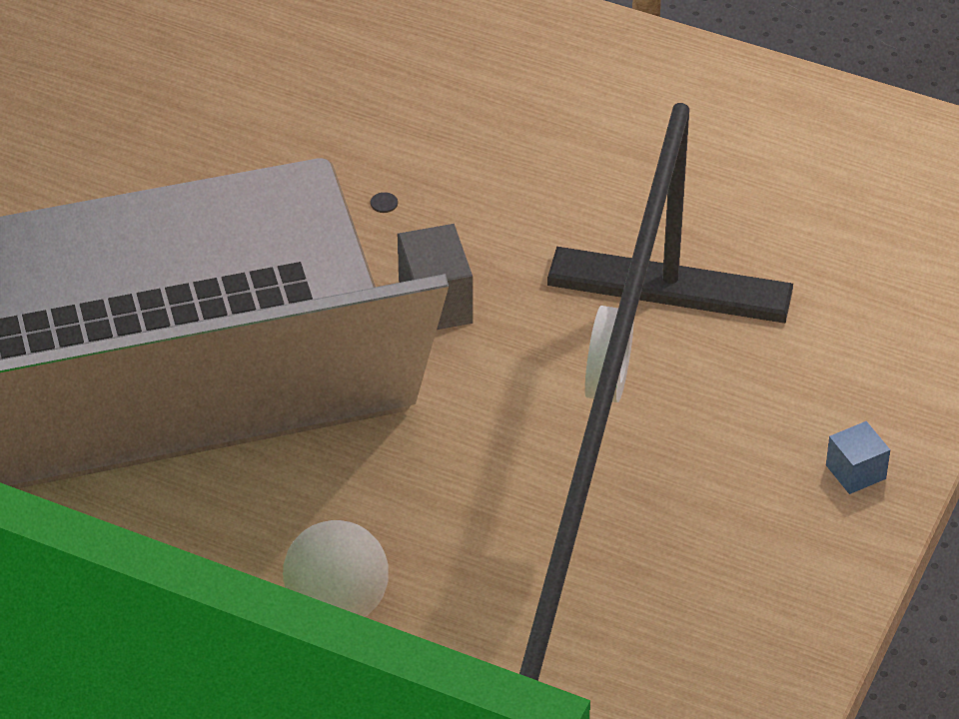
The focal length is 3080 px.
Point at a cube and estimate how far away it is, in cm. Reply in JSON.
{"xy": [857, 457], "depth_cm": 191.1}
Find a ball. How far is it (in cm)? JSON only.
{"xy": [338, 566], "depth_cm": 181.2}
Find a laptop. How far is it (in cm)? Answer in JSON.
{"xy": [206, 362], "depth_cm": 179.2}
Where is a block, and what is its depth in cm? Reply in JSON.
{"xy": [436, 260], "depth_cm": 200.4}
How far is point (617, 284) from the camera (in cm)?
203.7
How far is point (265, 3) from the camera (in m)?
2.252
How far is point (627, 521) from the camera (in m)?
1.911
